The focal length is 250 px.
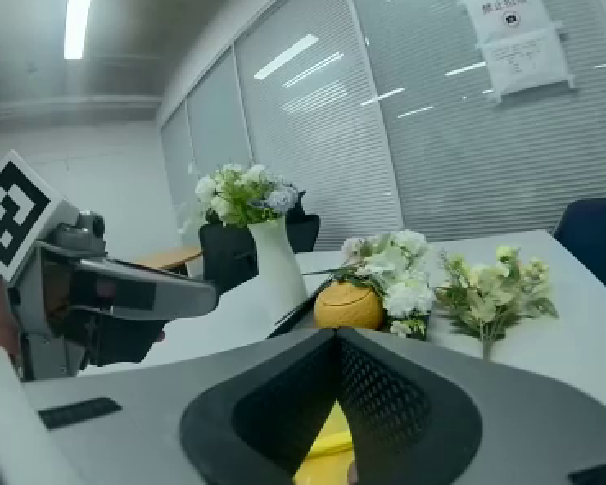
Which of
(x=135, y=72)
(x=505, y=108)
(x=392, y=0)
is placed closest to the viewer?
(x=505, y=108)

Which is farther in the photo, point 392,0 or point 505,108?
point 392,0

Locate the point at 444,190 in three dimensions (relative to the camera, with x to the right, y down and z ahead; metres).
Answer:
(0.631, -0.220, 0.972)

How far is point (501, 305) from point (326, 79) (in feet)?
4.545

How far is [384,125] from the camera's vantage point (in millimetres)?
1071

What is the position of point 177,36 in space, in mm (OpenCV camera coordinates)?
(-1726, -2545, 2412)

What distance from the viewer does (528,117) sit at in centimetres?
63.6

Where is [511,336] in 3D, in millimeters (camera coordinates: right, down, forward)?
(308, 156, 292)

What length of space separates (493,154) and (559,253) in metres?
0.550

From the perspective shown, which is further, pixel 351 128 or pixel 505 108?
pixel 351 128

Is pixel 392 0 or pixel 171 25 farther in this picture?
pixel 171 25

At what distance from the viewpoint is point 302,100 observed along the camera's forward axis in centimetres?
137.8

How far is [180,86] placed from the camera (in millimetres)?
2560

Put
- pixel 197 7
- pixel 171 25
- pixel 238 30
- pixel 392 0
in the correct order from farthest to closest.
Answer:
pixel 171 25 → pixel 197 7 → pixel 238 30 → pixel 392 0

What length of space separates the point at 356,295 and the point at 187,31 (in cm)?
349.9

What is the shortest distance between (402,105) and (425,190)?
1.389 feet

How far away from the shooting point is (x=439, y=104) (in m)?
0.860

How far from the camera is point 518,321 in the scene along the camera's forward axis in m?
0.310

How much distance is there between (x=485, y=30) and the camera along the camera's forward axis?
1.977 ft

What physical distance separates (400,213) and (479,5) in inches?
40.68

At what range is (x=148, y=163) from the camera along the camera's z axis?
3318 mm

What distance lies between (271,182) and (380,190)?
34.40 inches

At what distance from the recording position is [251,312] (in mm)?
657
